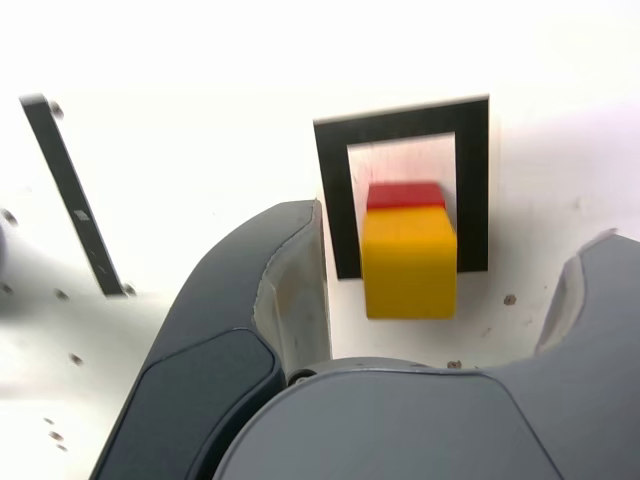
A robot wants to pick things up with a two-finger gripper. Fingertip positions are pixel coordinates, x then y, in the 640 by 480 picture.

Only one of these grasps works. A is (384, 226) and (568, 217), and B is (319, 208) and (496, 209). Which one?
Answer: B

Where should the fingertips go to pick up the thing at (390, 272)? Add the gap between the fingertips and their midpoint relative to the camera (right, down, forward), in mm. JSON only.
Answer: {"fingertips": [[345, 250], [469, 246]], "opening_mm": 64, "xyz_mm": [47, 4, 208]}

